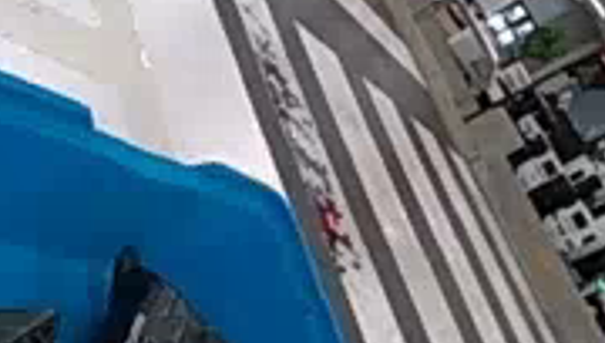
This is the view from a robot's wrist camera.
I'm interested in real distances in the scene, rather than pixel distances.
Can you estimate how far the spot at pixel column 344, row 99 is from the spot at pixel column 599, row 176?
~5.81m
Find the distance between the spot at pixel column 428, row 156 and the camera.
~5.43m
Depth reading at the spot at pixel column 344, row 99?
~4.17m
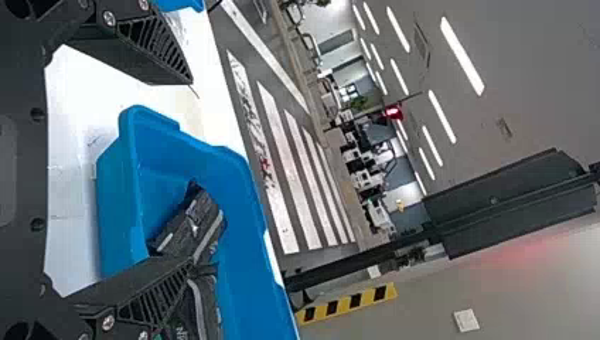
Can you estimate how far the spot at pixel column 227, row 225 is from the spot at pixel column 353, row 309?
~2.16m
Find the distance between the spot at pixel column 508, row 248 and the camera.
~2.07m
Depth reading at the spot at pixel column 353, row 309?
~2.29m
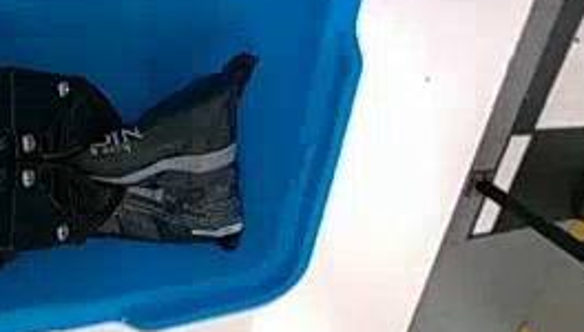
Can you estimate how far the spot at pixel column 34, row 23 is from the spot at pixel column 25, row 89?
~0.07m
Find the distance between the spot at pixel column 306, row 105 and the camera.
~0.19m
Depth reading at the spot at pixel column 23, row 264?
~0.19m
